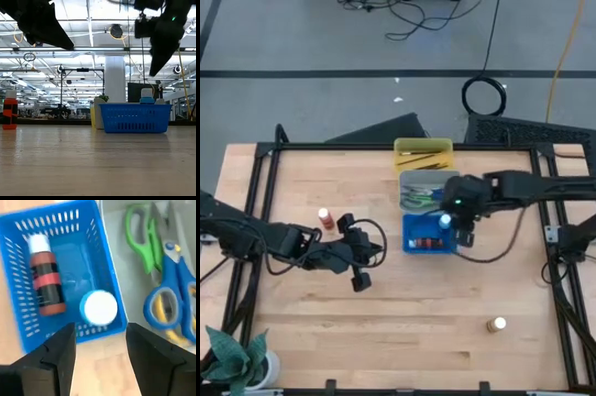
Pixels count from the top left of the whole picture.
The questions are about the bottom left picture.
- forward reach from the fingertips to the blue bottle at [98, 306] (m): 0.035
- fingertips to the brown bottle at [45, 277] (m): 0.120
